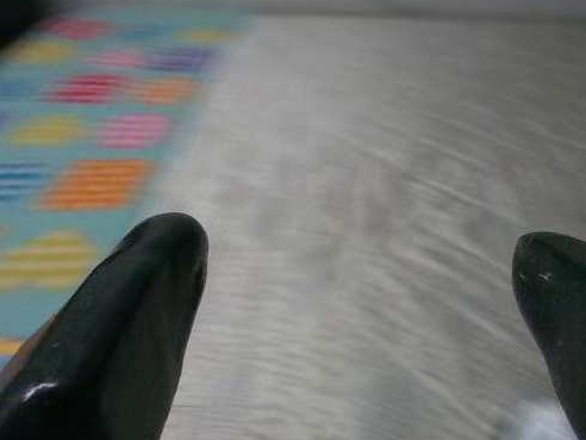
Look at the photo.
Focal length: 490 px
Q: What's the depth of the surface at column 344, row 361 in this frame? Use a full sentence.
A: In this image, the depth of the surface at column 344, row 361 is roughly 19.2 inches.
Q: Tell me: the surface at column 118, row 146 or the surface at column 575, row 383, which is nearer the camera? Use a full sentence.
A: Between the surface at column 118, row 146 and the surface at column 575, row 383, the lens is nearest to the surface at column 575, row 383.
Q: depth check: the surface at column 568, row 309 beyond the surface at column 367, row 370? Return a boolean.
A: false
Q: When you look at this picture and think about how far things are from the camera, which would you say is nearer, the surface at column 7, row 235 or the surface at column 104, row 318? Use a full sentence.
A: Weighing the surface at column 7, row 235 against the surface at column 104, row 318 for camera distance, the nearer is the surface at column 104, row 318.
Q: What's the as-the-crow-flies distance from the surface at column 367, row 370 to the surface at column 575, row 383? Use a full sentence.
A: In the real scene, the surface at column 367, row 370 and the surface at column 575, row 383 are separated by 16.6 inches, point to point.
